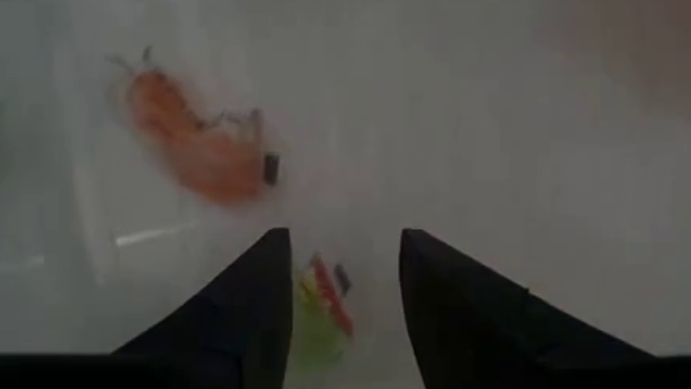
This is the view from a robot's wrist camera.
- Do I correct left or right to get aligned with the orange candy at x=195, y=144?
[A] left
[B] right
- A
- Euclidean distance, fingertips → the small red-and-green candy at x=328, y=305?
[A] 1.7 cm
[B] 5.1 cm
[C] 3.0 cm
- B
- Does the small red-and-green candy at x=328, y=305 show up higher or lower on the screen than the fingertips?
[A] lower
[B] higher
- A
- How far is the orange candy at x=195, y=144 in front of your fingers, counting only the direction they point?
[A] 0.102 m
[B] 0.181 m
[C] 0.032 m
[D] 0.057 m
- D
